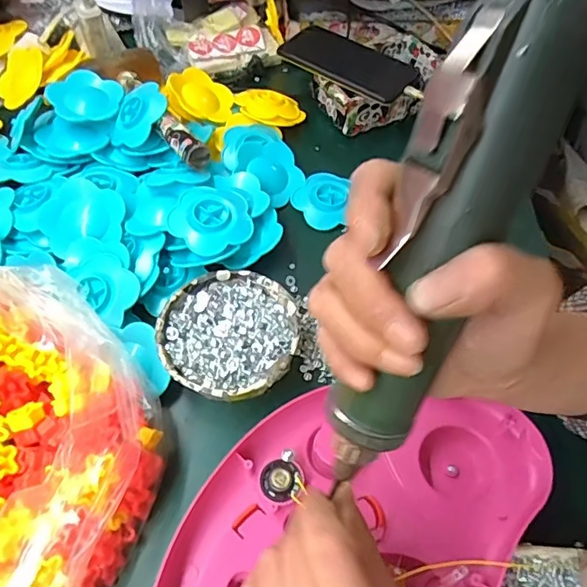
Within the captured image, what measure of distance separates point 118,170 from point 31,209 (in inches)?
3.95

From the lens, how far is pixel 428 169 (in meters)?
0.166

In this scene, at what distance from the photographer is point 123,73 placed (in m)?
0.596

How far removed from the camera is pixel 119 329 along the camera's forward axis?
1.398 feet

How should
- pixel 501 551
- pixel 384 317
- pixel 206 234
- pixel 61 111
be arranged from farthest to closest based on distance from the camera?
1. pixel 61 111
2. pixel 206 234
3. pixel 501 551
4. pixel 384 317

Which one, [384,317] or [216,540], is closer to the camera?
[384,317]

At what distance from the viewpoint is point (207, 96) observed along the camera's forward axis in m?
0.611

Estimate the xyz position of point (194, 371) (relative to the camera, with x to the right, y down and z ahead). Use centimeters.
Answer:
(-7.8, 6.2, 39.7)

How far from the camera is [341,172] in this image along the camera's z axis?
59.2 cm

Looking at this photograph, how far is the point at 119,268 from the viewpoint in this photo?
44.8cm

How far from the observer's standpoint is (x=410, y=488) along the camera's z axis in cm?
34.8

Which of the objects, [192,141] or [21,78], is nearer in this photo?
[192,141]

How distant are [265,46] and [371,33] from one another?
143 millimetres

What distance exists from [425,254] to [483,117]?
0.050 metres

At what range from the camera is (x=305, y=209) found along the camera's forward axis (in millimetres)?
533

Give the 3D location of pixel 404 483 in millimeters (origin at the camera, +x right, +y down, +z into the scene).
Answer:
(78, 133, 350)

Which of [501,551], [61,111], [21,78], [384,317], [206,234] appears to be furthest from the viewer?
[21,78]

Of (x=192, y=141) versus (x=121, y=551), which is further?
(x=192, y=141)

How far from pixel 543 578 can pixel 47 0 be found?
88.8 centimetres

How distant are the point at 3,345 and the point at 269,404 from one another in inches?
8.26

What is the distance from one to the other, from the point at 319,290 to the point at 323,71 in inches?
17.83

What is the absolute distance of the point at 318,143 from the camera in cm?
60.7

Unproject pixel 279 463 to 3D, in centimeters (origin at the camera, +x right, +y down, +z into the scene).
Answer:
(-1.0, 11.7, 34.4)
